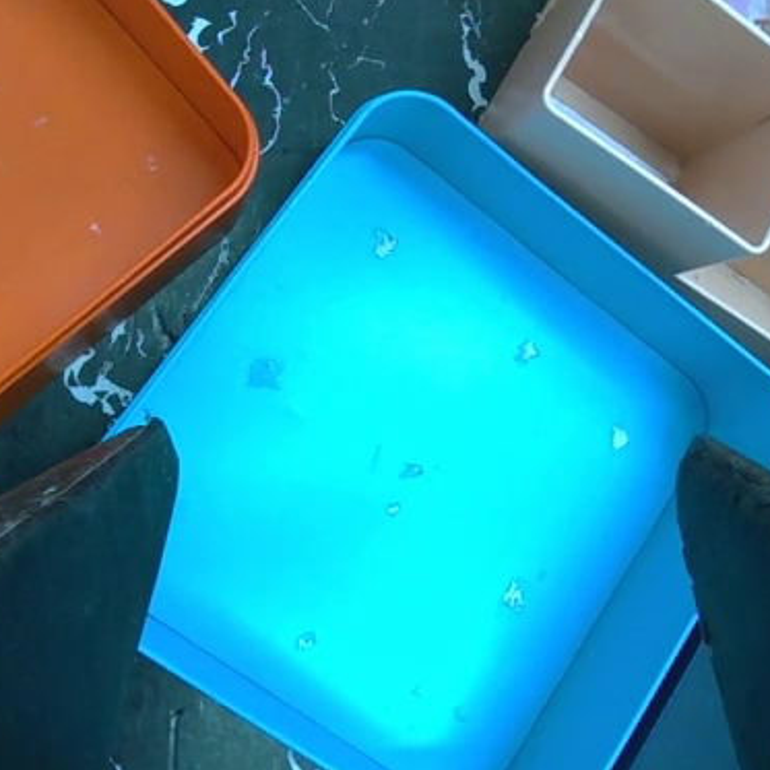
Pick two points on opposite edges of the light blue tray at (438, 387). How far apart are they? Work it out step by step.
Actual span ≈ 19.3 cm
Edges: (206, 310), (668, 665)
Span in the image = √((668 - 206)² + (665 - 310)²) = 583 px
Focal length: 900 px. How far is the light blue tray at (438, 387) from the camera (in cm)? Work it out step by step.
Distance = focal length · actual span / span in the image = 900 · 19.3 / 583 = 29.8 cm
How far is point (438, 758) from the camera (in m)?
0.317
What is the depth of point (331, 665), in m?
0.309
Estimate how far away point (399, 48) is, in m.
0.336
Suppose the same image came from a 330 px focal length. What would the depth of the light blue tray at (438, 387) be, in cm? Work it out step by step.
Distance = focal length · actual span / span in the image = 330 · 19.3 / 583 = 10.9 cm
